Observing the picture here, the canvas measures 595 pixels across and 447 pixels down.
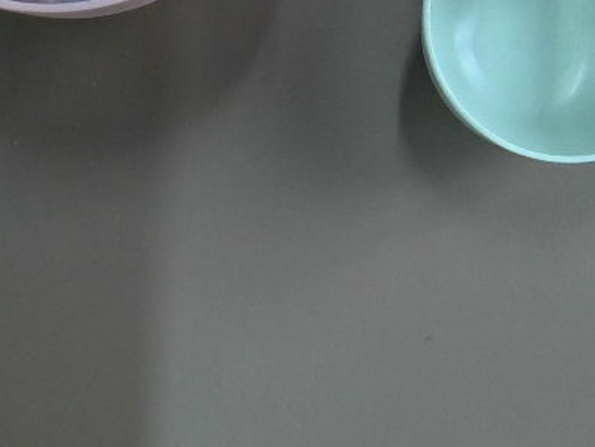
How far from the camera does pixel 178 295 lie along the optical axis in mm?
372

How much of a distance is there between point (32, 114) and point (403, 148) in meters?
0.200

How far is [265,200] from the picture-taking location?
374 mm

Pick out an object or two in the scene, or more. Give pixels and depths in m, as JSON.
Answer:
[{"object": "green bowl", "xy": [568, 15], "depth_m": 0.375}]

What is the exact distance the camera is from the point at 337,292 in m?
0.379

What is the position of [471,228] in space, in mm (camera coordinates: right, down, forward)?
(94, 3, 383)

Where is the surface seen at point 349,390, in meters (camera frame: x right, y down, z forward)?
(0.028, 0.089, 0.381)

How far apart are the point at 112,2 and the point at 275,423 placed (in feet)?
0.756

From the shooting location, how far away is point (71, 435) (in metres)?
0.370

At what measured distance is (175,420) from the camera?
0.374m

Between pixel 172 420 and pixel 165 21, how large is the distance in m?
0.213

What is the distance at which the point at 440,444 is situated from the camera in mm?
385

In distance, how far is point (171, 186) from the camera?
370 millimetres

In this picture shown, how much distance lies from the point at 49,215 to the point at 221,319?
10.7 cm

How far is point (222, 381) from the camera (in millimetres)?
375
